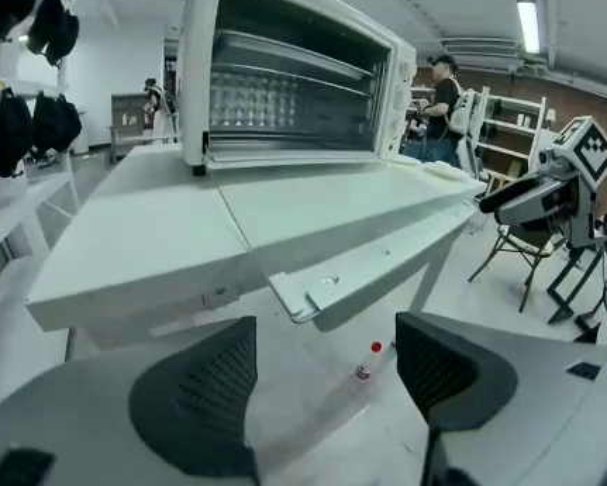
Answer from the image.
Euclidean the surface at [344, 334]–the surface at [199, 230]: 92.1 centimeters
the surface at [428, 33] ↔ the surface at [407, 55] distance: 370.1 centimeters
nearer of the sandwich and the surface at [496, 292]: Sandwich not found
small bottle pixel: [366, 365]
